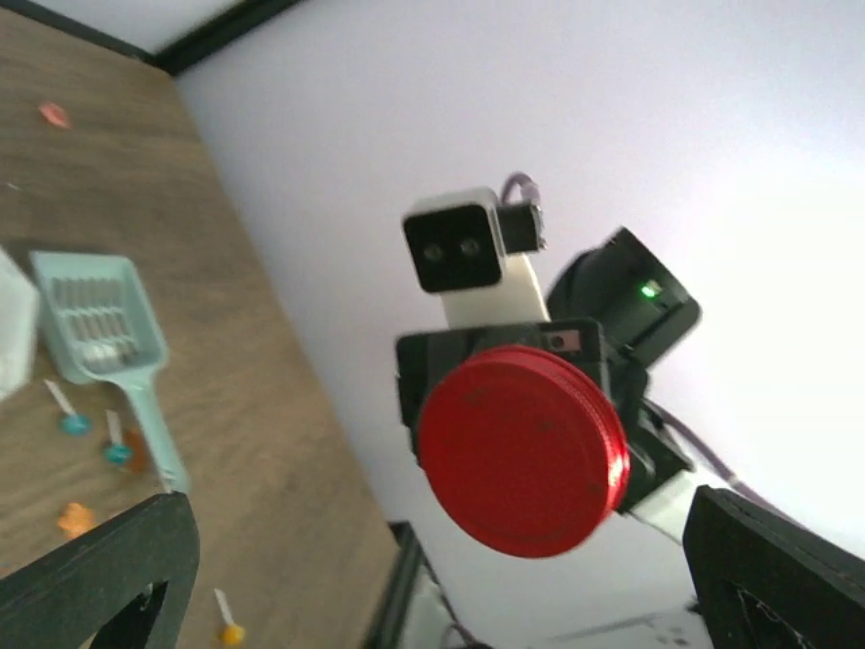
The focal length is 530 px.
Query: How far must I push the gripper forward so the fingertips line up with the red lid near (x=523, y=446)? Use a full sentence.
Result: The approach depth from the fingertips to the red lid near (x=523, y=446) is about 53 millimeters.
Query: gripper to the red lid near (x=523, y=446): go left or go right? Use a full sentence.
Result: The lateral correction needed for the red lid near (x=523, y=446) is to the right.
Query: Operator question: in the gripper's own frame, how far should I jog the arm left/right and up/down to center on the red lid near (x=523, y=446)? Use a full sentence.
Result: In gripper coordinates, pointing the fingers straight at the red lid near (x=523, y=446) calls for a shift of 24 millimeters right and 24 millimeters down.
